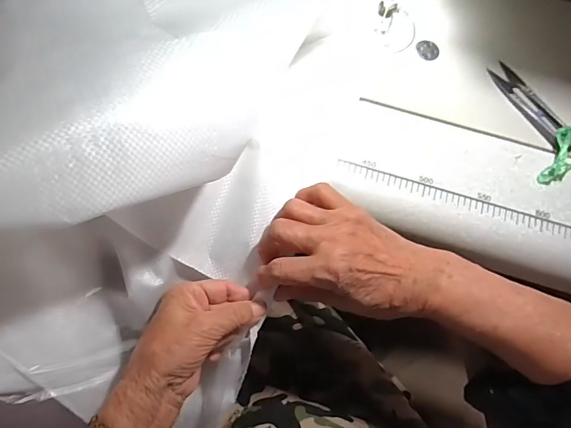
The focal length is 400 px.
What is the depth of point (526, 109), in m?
0.353
